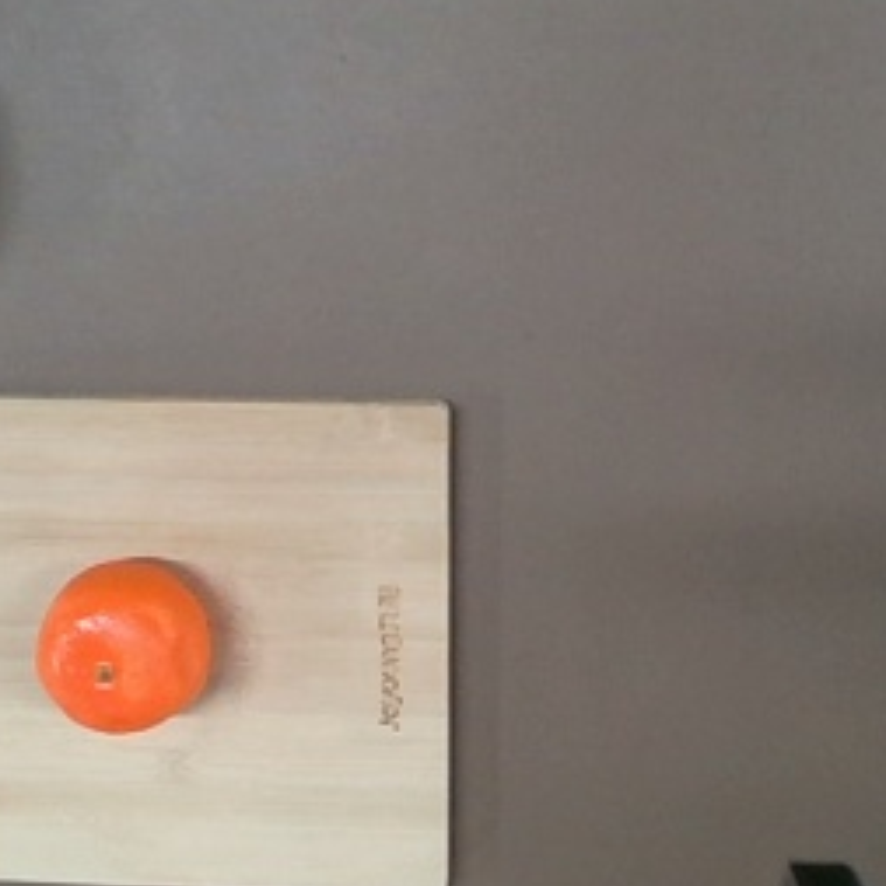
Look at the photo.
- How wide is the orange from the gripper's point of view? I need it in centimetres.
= 7.5
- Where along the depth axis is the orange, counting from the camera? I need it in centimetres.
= 57.6
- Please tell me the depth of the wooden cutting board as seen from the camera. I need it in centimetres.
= 64.3
